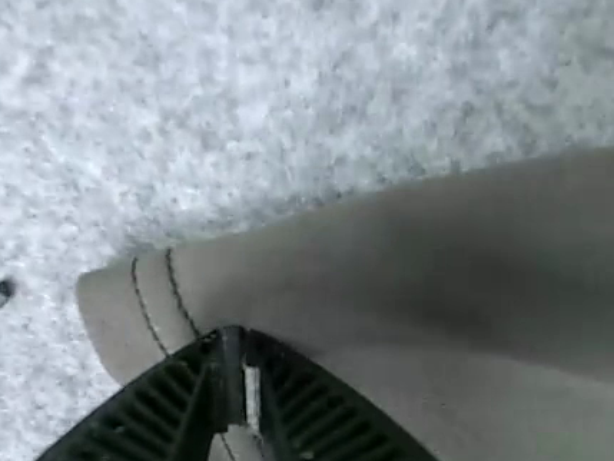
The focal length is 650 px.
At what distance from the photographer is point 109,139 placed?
0.389 feet

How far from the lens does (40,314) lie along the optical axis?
131mm

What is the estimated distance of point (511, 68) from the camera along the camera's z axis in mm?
117

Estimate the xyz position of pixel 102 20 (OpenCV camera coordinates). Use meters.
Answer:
(-0.035, -0.036, 0.111)

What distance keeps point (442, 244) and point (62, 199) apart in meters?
0.072

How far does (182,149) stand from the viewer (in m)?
0.120

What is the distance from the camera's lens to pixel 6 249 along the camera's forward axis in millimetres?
126

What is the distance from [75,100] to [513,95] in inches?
3.08

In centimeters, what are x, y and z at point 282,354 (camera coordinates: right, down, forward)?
(-0.4, 2.2, 11.5)

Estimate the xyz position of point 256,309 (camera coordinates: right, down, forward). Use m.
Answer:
(-0.009, 0.015, 0.122)

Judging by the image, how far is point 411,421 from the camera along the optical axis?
0.126 metres

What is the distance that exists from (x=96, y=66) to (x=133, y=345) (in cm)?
5.3

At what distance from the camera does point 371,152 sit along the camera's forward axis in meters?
0.121

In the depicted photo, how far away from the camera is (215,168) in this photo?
12.1 centimetres

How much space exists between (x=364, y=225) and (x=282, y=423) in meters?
0.038

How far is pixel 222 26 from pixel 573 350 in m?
0.085

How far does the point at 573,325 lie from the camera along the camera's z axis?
120mm

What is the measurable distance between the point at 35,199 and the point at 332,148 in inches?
2.26
